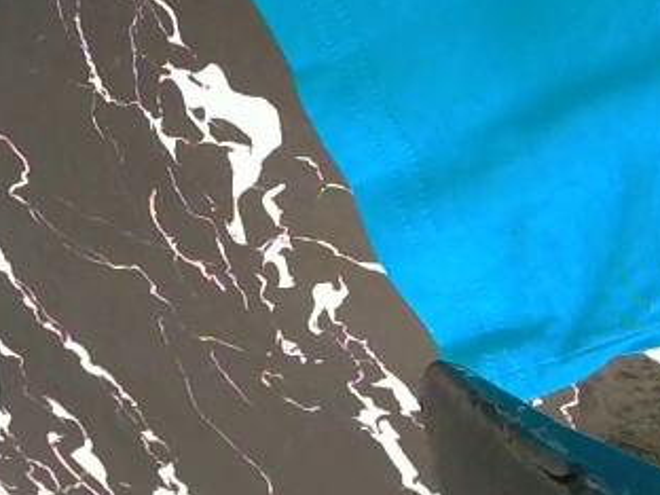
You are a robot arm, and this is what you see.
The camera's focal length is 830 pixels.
What depth would a depth sensor at the camera report for pixel (601, 75)? In cm, please. 19.4 cm
how far away is pixel (489, 320) from the camera in this shot
In cm, please. 23.5 cm
Which is closer to where the photo was taken from, pixel (654, 233) or pixel (447, 345)? Pixel (654, 233)
Pixel (474, 331) — depth? In cm, please. 23.8 cm
